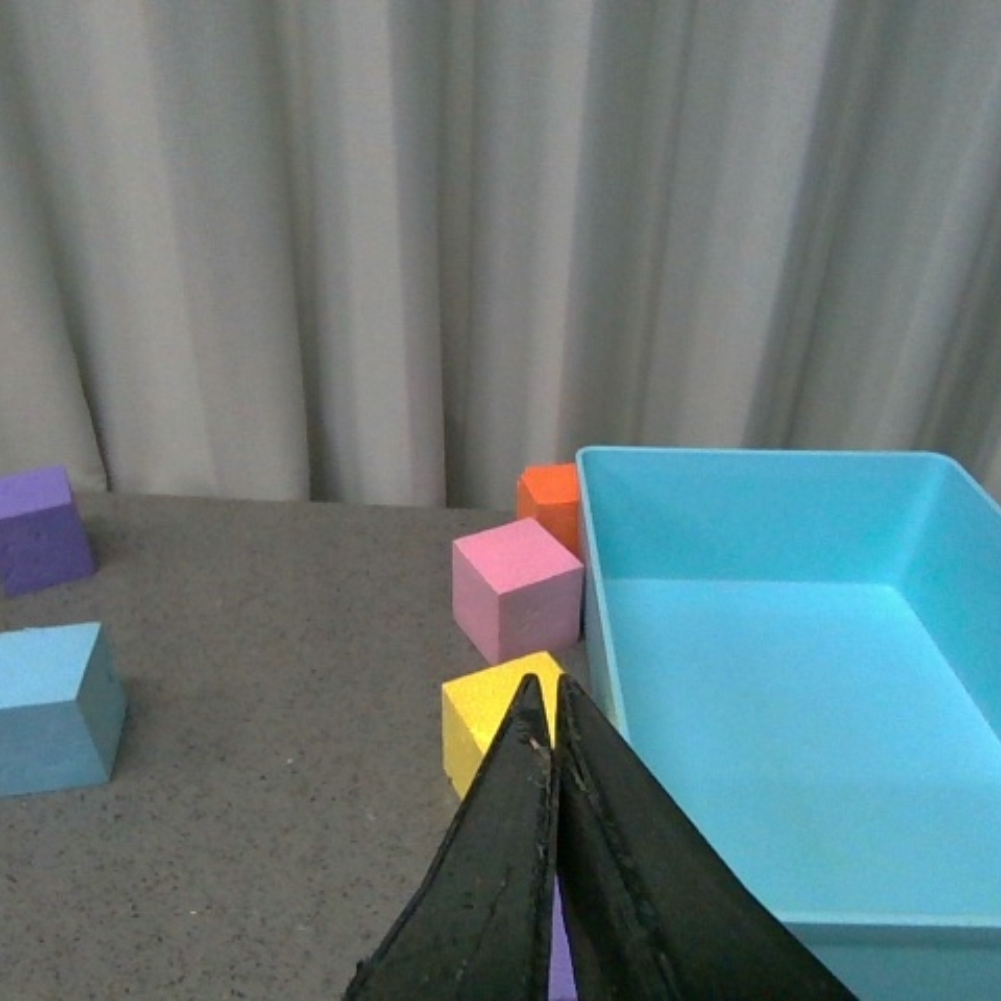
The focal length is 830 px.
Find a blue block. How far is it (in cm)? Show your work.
Location: (42, 703)
Endpoints: (28, 631), (50, 788)
Apparent size = sqrt((50 - 28)^2 + (788 - 631)^2) = 159 px
Physical size ≈ 8.2 cm
Depth = focal length * physical size / apparent size = 830 * 8.2 / 159 = 42.8 cm
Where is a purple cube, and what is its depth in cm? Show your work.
Location: (28, 520)
Endpoints: (16, 473), (48, 586)
Apparent size = sqrt((48 - 16)^2 + (586 - 473)^2) = 117 px
Physical size ≈ 8.4 cm
Depth = focal length * physical size / apparent size = 830 * 8.4 / 117 = 59.6 cm
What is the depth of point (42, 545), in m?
0.566
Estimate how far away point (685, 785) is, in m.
0.432
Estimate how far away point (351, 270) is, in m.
0.589
